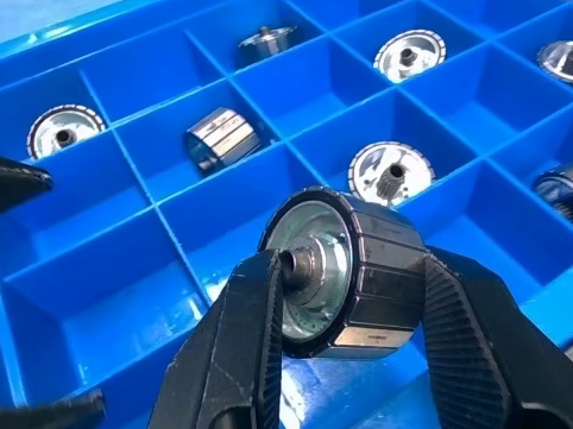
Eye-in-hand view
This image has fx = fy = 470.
Is the roller @ [344, 269] further away from the camera than the point at [518, 143]?
A: Yes
B: No
B
What's the distance from my viewpoint to the point at [279, 5]?
A: 26.3 centimetres
B: 46.9 centimetres
A
i need the depth for the point at [361, 42]
A: 6.3 centimetres
B: 24.5 centimetres
C: 12.4 centimetres
D: 3.2 centimetres
B
Along the viewing direction, how far away is the point at [464, 62]?
A: 13.5 centimetres
B: 8.3 centimetres
C: 21.9 centimetres
C
Report the depth value at the point at [213, 264].
A: 19.9 centimetres
B: 28.2 centimetres
C: 14.1 centimetres
D: 10.0 centimetres
A
For this image, determine the depth of the point at [277, 163].
A: 9.5 centimetres
B: 13.6 centimetres
C: 19.5 centimetres
D: 6.6 centimetres
C
